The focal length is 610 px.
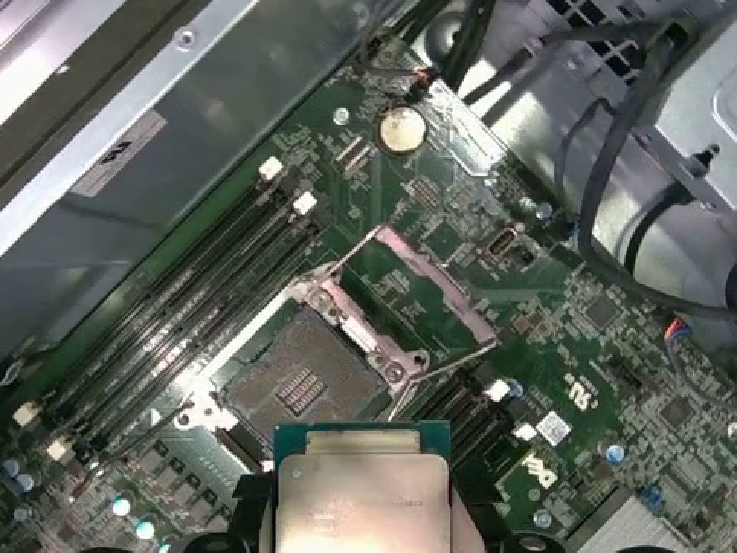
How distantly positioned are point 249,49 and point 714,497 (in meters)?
0.29

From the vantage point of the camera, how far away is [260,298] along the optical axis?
0.890 ft

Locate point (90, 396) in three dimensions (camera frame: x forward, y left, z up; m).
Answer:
(0.265, 0.125, -0.054)

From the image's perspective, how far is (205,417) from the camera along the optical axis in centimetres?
27.0

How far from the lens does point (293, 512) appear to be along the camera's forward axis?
0.474 ft

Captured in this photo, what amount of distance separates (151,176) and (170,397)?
0.385 ft

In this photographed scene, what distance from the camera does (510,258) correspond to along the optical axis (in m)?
0.28

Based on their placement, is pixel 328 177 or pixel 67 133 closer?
pixel 67 133

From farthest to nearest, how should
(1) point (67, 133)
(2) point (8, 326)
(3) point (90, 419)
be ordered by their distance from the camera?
1. (3) point (90, 419)
2. (2) point (8, 326)
3. (1) point (67, 133)

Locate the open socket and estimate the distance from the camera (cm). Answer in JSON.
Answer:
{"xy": [301, 382], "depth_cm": 27.2}

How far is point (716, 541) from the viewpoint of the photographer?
29.3 centimetres

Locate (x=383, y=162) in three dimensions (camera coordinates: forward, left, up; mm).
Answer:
(275, -7, 52)

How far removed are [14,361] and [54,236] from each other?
108 mm

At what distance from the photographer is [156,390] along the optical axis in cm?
26.7

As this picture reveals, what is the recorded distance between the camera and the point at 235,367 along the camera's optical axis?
27.0 centimetres

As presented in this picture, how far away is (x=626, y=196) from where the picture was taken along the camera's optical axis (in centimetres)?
30.0

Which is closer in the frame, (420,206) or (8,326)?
(8,326)

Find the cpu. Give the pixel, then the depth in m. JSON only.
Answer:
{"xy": [360, 536], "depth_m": 0.146}

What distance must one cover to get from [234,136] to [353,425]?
13.4 cm
